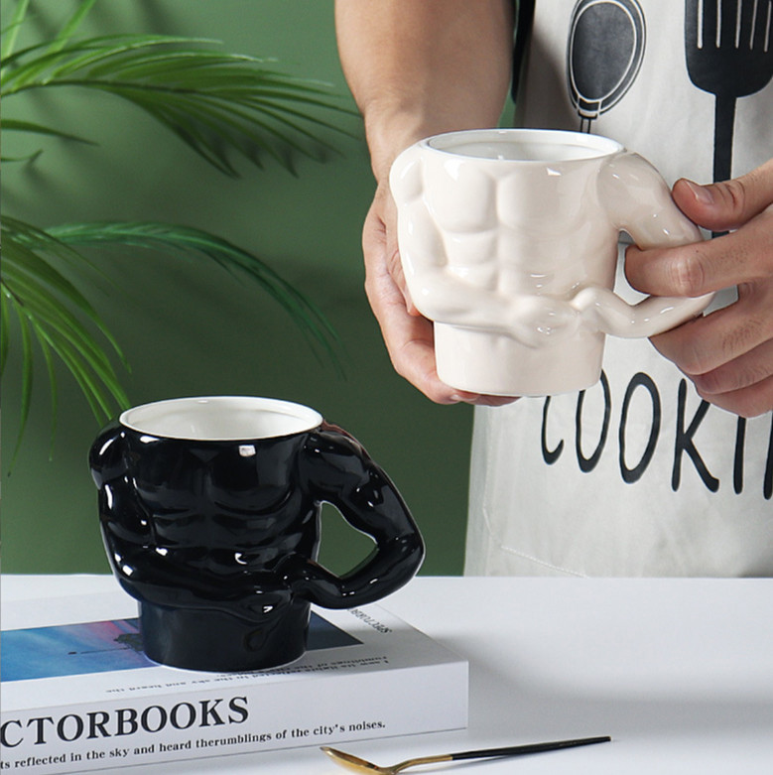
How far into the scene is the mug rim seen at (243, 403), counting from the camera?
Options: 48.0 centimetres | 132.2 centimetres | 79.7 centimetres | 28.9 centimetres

79.7 centimetres

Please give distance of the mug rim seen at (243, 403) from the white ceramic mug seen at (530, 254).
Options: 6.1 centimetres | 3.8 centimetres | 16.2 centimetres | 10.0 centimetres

16.2 centimetres

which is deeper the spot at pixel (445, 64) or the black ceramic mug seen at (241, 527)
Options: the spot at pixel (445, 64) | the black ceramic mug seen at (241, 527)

the spot at pixel (445, 64)

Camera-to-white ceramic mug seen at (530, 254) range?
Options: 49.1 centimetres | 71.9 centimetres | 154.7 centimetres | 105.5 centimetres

71.9 centimetres

